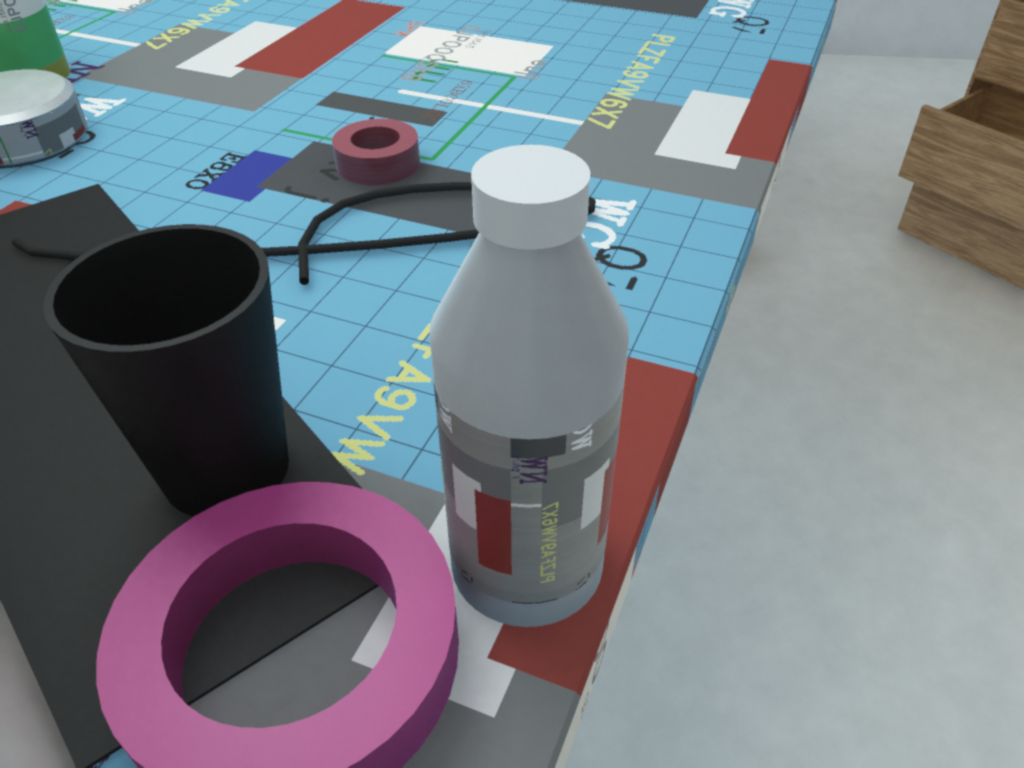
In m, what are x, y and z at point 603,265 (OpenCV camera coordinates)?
(0.051, -0.066, 0.467)

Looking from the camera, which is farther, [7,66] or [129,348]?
[7,66]

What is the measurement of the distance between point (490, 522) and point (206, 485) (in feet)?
0.402

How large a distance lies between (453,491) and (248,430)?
0.295ft

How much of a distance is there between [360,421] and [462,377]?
16.1 centimetres

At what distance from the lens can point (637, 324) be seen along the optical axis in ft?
1.404

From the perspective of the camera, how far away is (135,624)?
0.896 feet

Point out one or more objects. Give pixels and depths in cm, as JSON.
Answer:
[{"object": "bottle", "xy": [528, 392], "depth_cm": 22.2}]

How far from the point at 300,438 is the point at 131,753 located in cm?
15.1

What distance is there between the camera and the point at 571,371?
223mm

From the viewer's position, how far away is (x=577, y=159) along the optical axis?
215 millimetres

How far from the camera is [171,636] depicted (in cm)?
27.9

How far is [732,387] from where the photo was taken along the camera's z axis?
1.509m

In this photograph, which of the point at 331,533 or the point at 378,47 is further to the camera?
the point at 378,47

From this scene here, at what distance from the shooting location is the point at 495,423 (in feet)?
0.761

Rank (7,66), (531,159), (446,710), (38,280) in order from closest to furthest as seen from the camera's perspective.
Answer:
(531,159), (446,710), (38,280), (7,66)

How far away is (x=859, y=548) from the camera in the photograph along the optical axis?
4.096ft

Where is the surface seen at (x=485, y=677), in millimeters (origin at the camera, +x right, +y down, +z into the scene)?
(-9, 101, 287)
